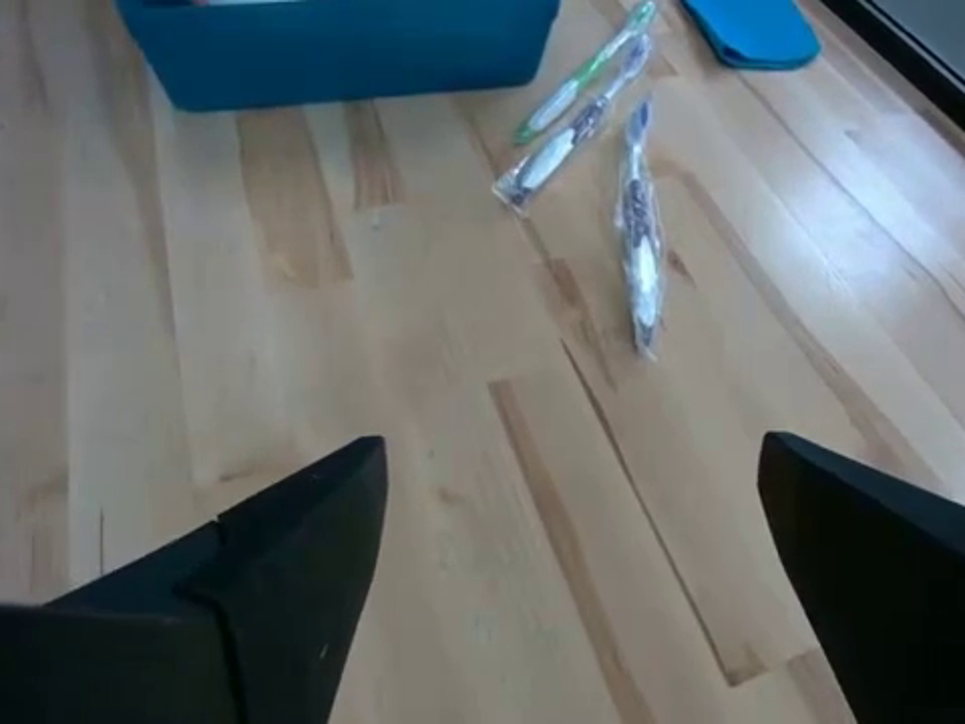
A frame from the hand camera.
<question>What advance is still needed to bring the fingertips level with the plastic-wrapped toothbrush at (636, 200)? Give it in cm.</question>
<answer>About 29.5 cm</answer>
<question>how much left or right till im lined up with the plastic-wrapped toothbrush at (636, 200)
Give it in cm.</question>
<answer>5.2 cm right</answer>
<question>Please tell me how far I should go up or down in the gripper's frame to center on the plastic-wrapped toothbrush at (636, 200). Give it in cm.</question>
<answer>0.7 cm up</answer>
